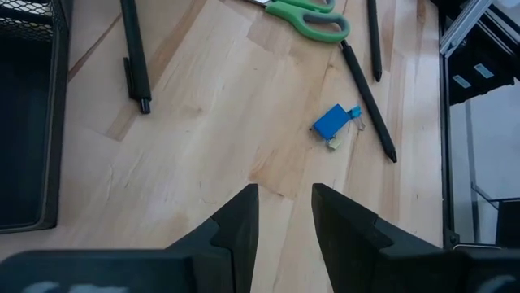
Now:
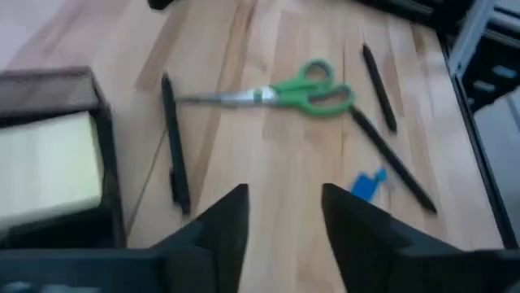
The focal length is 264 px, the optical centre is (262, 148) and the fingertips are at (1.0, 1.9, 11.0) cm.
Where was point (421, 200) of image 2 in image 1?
[385, 147]
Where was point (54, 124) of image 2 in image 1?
out of view
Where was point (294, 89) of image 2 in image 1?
[290, 3]
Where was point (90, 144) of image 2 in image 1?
out of view
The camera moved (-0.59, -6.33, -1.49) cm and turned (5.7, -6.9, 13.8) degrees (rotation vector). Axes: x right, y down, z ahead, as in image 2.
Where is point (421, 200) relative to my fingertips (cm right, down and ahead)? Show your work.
In image 1: (385, 147)
Lens distortion: small
Corrected for the turn = (385, 147) rotated by (-5.7, 6.9, -13.8) degrees = (425, 139)
Disparity in y = 139 − 200 = -61 px
Pixels from centre = 139 − 148 = -9 px
Depth = (focal length × move down − pixels from centre × move ahead) / disparity = (264 × (-6.33) − (-9) × (-1.49)) / (-61) = (-1671.12 − 13.41) / (-61) = -1684.53 / (-61) = 27.6 cm
Right of the camera = (x − centre x) × depth / focal length = (421 − 262) × 27.6 / 264 = 16.6 cm
Down from the camera = (y − centre y) × depth / focal length = (200 − 148) × 27.6 / 264 = 5.4 cm
Offset = (right, down, depth) − fingertips = (16.6, 5.4, 27.6) − (1.0, 1.9, 11.0) = (15.6, 3.5, 16.6) cm
Is that point where the fingertips would close? no
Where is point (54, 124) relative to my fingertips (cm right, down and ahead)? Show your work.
In image 1: out of view, so can't triangulate
Depth by eye ≈ 19.9 cm
Right of the camera ≈ -15.9 cm
Down from the camera ≈ -1.9 cm
Offset = (right, down, depth) − fingertips = (-15.9, -1.9, 19.9) − (1.0, 1.9, 11.0) = (-16.9, -3.8, 8.9) cm
Is that point where the fingertips would close? no
